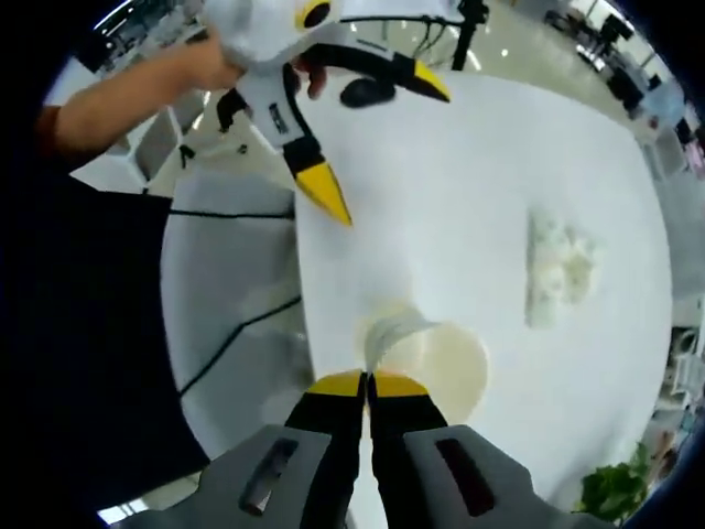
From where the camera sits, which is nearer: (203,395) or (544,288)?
(203,395)

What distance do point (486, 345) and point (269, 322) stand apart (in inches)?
12.19

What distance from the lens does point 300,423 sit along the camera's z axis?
63mm

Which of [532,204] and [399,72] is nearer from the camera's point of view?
[399,72]

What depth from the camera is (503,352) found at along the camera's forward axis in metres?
0.289

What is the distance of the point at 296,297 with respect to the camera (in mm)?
342

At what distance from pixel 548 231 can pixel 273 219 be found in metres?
0.397

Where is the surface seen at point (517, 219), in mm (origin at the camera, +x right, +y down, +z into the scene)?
(241, -76, 307)

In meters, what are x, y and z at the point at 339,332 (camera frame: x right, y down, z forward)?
(-0.033, 0.088, 0.309)

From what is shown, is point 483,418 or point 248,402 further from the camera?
point 483,418

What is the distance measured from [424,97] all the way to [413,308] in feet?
1.229

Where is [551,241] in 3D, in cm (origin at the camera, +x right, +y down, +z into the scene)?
(26.2, -3.7, 24.9)

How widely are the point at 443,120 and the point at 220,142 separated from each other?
1.507m

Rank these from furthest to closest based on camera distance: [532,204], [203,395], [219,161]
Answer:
[219,161] → [532,204] → [203,395]

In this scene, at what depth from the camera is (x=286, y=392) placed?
0.305 meters

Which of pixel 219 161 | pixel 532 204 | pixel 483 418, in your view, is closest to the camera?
pixel 483 418

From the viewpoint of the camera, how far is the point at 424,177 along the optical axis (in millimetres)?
323

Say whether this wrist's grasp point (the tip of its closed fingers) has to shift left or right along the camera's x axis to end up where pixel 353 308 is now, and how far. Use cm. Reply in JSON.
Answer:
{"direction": "left", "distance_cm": 2.6}

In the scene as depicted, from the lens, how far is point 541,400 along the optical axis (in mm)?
272

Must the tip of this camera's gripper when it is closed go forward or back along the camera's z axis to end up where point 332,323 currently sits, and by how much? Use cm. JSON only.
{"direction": "forward", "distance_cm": 18.4}

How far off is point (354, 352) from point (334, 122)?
36.8 cm

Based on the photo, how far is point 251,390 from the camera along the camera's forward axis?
254 mm

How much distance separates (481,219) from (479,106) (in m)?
0.247

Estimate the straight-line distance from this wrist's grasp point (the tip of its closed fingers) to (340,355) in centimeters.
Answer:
19.5

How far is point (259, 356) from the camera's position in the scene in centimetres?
27.6

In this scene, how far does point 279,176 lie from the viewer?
1144 mm

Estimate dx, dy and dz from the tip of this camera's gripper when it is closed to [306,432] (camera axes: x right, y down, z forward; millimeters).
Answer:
(-28, -6, -72)
